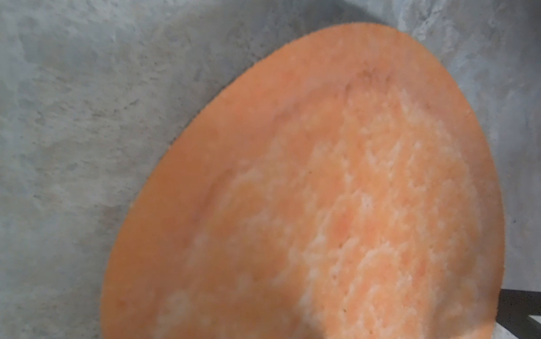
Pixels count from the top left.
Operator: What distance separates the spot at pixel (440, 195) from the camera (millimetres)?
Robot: It's about 143 millimetres away.
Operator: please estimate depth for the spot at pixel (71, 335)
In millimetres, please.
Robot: The camera is 76 millimetres from the spot at pixel (71, 335).
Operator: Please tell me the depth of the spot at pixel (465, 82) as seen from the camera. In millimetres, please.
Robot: Roughly 155 millimetres from the viewpoint.
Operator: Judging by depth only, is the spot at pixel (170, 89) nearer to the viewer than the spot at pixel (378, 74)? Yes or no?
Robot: yes
